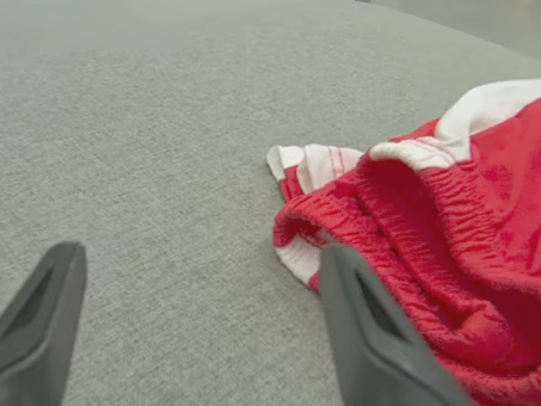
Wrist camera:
Quick one: depth of the spot at pixel <85, 405>? Round it.
=> around 15 centimetres
Need depth of the spot at pixel <416, 376> from the camera. Round it.
=> around 8 centimetres
How far back from the lens is the spot at pixel <165, 262>? Round it.
=> around 20 centimetres
how far between the spot at pixel <85, 405> and the spot at pixel <200, 244>
Round it.
=> around 8 centimetres
Estimate how far from the lens the spot at pixel <429, 217> is. Round it.
=> around 21 centimetres
Between the spot at pixel <200, 244> and the spot at pixel <37, 131>, which is at greater depth?
=> the spot at pixel <37, 131>
Distance of the spot at pixel <324, 99> from the lens? Round it.
=> around 35 centimetres
